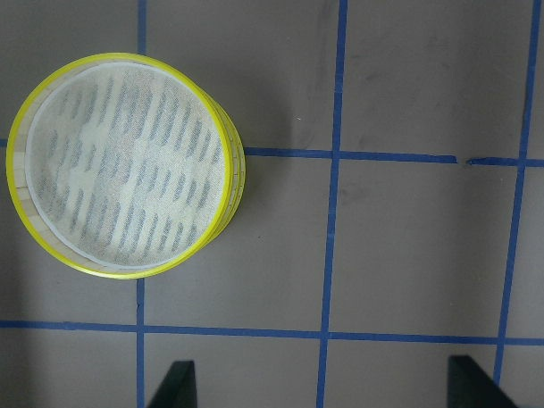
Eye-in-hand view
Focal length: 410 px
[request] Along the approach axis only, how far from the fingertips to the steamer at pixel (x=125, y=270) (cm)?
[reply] around 26.5 centimeters
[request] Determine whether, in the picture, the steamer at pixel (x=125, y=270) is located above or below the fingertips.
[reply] above
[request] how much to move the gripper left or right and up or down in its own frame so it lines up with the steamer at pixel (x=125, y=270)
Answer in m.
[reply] 0.180 meters to the left, 0.025 meters down
